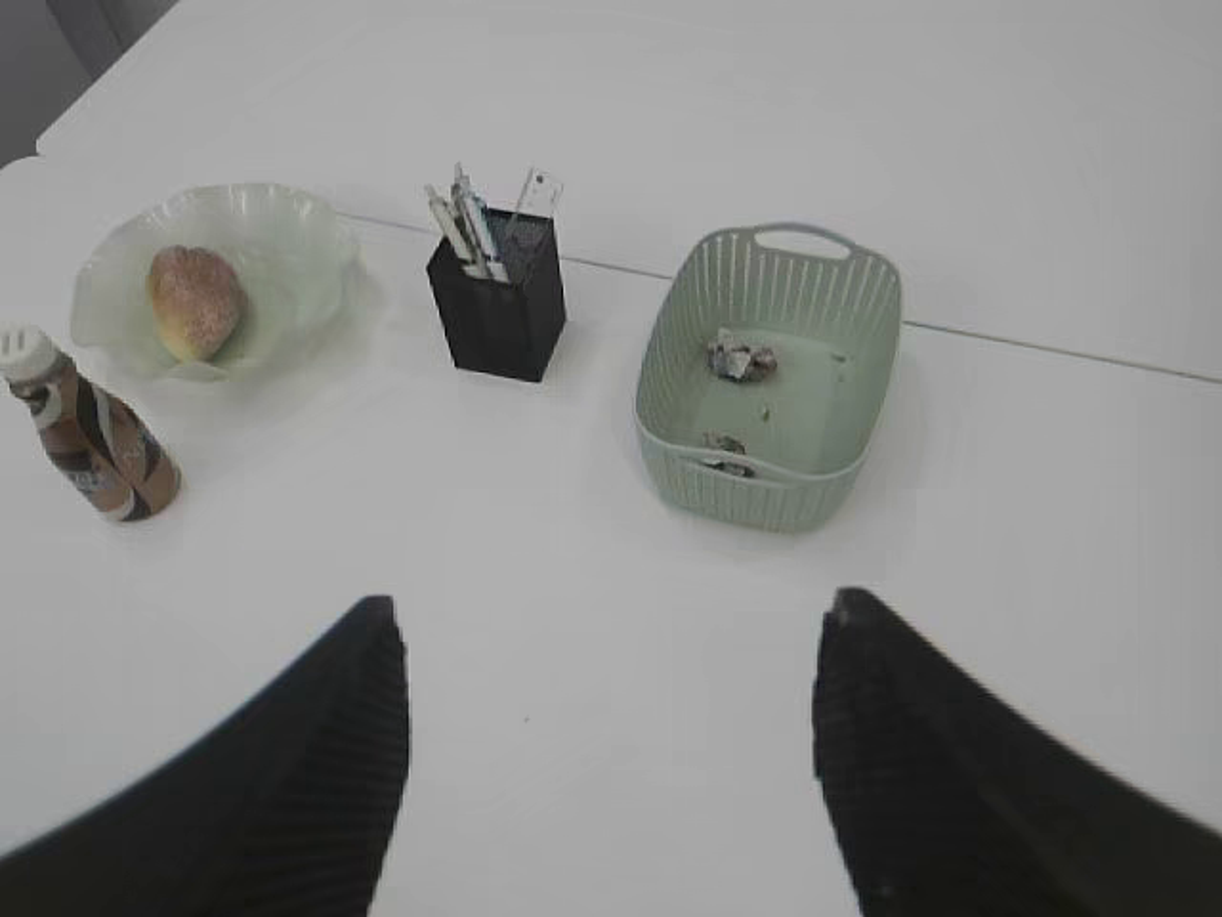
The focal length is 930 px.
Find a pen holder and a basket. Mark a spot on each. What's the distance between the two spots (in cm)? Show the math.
Pen holder: at (503, 325), depth ≈ 67.7 cm
Basket: at (825, 314), depth ≈ 71.3 cm
Gap in the image plane ≈ 24.2 cm
Depth gap = 71.3 - 67.7 = 3.6 cm
Total distance = √(gap in the image plane² + depth gap²) = √(24.2² + 3.6²) = 24.5 cm
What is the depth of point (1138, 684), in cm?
55.6
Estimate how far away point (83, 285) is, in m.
0.737
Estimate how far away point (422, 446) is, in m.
0.692
